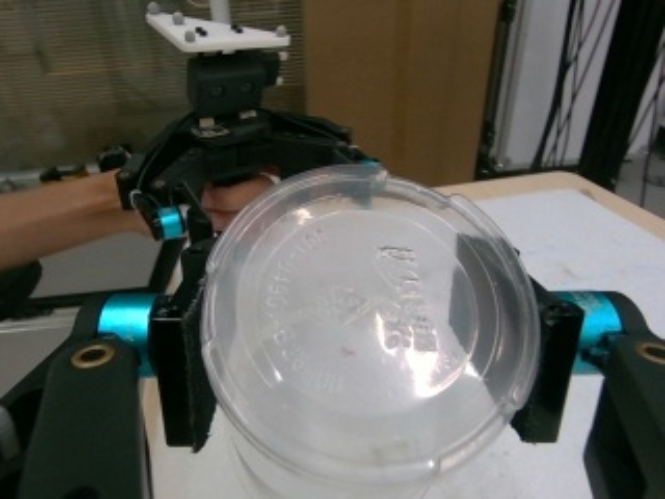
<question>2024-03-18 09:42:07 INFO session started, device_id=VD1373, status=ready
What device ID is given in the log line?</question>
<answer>The device ID is VD1373.</answer>
<question>What distance separates the cup at (366, 344) from the camera in m?</question>
<answer>0.083 meters, roughly.</answer>
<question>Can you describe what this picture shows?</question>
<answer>A gripper's two black jaws hold a round, clear plastic container above a white surface, while a person's hand is at another black gripper-like device behind it.</answer>
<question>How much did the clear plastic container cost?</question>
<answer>I can't tell the price from the photo.</answer>
